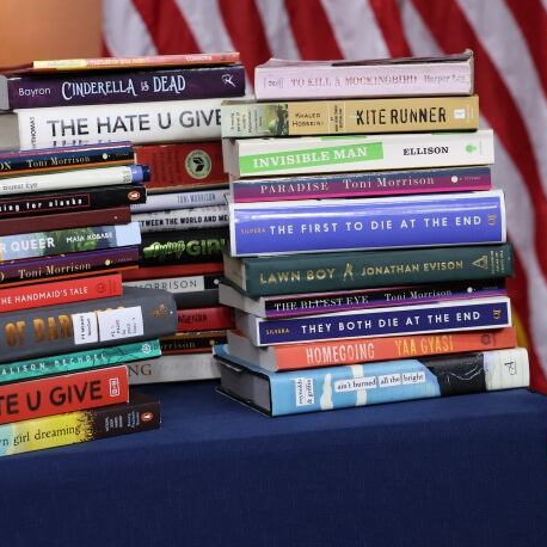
estimated depth of the green book spine at (366, 270) ... 134 centimeters
the navy blue cloth at (229, 484) depth ... 129 centimeters
the spot at pixel (410, 268) depth estimate ... 134 centimeters
the spot at pixel (426, 225) depth ... 134 centimeters
depth of the spot at pixel (197, 315) ... 145 centimeters
